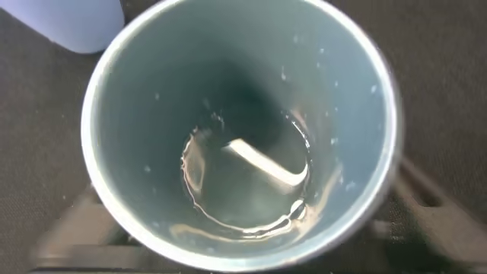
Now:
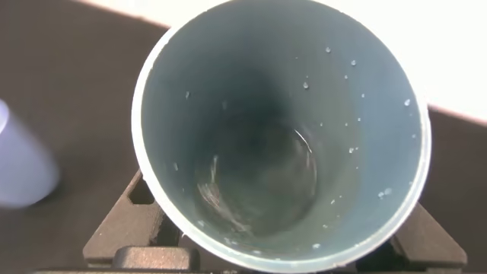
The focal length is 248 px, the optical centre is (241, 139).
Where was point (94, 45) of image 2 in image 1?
out of view
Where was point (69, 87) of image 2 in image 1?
out of view
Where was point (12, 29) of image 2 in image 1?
out of view
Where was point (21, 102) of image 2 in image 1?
out of view
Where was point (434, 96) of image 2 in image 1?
out of view
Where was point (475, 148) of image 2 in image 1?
out of view
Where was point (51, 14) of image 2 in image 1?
out of view
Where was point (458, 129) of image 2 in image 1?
out of view
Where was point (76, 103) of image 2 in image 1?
out of view
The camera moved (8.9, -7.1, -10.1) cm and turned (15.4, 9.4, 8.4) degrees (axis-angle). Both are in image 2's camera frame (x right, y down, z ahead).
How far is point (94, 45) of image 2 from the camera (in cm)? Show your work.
Match in image 1: out of view, so can't triangulate
Depth by eye: about 43.5 cm
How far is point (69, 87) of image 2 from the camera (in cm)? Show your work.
Match in image 1: out of view, so can't triangulate
Depth by eye: about 37.8 cm
